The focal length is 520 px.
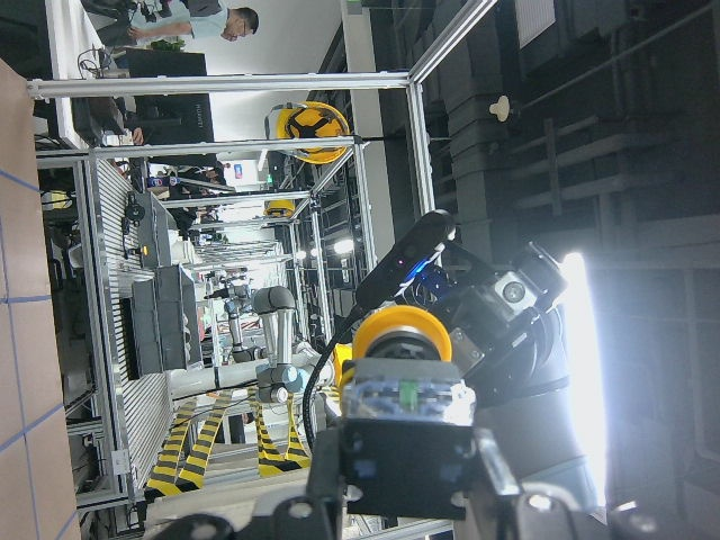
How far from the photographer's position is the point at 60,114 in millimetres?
1679

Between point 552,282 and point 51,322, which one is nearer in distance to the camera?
point 552,282

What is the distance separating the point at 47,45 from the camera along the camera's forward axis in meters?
1.69

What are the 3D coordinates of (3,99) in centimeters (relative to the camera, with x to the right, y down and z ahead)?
(-69.5, -33.4, 100.4)

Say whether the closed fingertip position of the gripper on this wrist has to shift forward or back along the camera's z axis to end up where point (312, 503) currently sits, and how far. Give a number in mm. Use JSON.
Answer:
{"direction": "back", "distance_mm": 47}

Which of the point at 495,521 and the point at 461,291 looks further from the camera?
the point at 461,291

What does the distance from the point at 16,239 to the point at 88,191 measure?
79.0 cm

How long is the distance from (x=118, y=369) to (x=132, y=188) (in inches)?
35.46

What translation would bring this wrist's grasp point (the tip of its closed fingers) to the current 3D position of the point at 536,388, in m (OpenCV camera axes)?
(0.124, 0.035, 0.252)

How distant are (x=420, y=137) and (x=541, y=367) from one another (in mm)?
989

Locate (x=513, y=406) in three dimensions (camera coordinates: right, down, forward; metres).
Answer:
(0.119, 0.107, 0.414)

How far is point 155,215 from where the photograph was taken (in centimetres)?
239.5

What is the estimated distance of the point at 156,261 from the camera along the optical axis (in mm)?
2294

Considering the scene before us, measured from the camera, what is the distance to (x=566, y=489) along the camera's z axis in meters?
0.40

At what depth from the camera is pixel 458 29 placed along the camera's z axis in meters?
1.05

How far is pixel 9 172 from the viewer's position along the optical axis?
988mm

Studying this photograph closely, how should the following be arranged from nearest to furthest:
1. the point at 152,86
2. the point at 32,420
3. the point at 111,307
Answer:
1. the point at 32,420
2. the point at 152,86
3. the point at 111,307

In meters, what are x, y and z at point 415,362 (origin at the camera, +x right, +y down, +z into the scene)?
(0.017, 0.029, 0.165)

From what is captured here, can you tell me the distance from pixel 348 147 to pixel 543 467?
1.75m

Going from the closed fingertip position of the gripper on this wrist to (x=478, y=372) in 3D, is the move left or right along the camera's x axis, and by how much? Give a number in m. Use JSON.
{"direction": "right", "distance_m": 0.056}

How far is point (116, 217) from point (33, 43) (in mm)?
617

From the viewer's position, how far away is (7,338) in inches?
36.09

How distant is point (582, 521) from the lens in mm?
113

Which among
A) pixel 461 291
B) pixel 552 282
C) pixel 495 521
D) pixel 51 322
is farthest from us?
pixel 51 322

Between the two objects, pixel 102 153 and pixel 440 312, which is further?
pixel 102 153

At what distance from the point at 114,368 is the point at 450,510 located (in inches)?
70.68

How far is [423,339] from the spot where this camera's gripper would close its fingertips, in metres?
0.05
